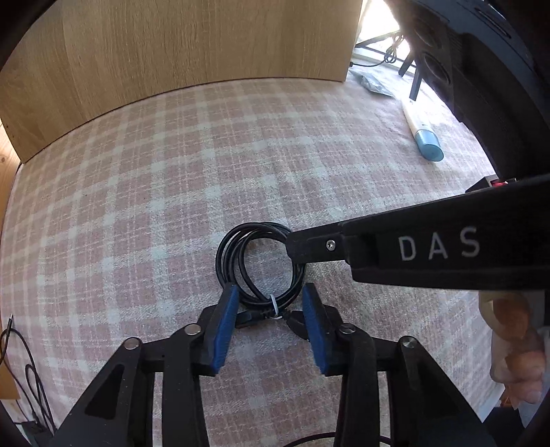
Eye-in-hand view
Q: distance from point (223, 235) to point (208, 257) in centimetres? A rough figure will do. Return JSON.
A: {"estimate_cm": 2}
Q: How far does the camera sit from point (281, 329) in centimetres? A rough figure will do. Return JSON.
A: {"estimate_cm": 12}
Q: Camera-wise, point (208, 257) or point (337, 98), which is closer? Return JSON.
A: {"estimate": "point (208, 257)"}
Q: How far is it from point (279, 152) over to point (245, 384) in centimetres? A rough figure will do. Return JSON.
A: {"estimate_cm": 18}
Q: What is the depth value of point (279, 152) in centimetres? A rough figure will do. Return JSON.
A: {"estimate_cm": 17}
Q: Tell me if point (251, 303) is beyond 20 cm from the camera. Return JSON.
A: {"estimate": false}
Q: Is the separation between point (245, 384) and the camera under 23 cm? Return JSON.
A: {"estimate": true}
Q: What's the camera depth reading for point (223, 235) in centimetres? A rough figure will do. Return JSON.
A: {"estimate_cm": 14}
